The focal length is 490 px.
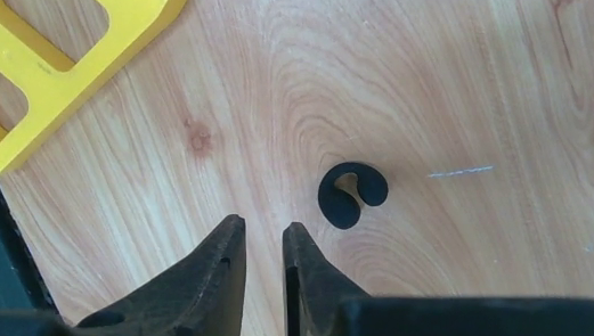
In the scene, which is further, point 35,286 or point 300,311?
point 35,286

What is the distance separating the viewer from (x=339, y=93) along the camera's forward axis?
184 mm

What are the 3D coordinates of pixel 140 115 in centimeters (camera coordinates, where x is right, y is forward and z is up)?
(-6.7, 20.7, 2.2)

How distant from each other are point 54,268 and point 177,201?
0.09 metres

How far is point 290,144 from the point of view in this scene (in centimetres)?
19.4

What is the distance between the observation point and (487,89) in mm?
171

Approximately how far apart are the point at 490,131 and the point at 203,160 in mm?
113

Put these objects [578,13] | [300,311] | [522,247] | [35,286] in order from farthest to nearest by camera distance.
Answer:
[35,286]
[522,247]
[578,13]
[300,311]

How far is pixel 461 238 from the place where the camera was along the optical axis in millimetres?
188

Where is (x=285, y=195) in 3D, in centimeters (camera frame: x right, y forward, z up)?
(-0.5, 20.1, -1.1)

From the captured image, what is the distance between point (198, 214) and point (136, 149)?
0.130ft

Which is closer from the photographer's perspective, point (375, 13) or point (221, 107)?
point (375, 13)

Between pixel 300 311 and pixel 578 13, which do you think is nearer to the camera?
pixel 300 311

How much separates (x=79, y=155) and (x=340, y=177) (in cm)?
12.1

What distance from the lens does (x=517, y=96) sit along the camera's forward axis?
6.66 inches

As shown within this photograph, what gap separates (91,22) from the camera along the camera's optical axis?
200 mm

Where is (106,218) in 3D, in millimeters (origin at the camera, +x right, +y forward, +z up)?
(-90, 227, -24)

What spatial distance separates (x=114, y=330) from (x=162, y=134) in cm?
15.0

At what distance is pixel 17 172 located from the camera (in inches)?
9.16

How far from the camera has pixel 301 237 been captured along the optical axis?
124 millimetres

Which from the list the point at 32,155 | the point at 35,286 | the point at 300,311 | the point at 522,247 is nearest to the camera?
the point at 300,311

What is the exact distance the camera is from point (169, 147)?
0.21 m

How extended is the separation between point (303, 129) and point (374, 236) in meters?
0.05
